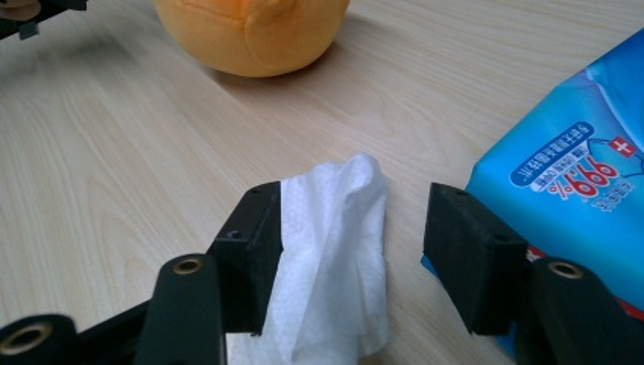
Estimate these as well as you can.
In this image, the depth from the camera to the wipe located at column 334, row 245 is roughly six inches.
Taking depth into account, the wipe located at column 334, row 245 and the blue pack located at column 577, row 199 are three inches apart.
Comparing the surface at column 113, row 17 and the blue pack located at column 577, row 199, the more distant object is the surface at column 113, row 17.
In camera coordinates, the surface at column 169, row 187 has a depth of eight inches.
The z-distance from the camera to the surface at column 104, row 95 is twelve inches.
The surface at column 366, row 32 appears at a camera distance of eleven inches.
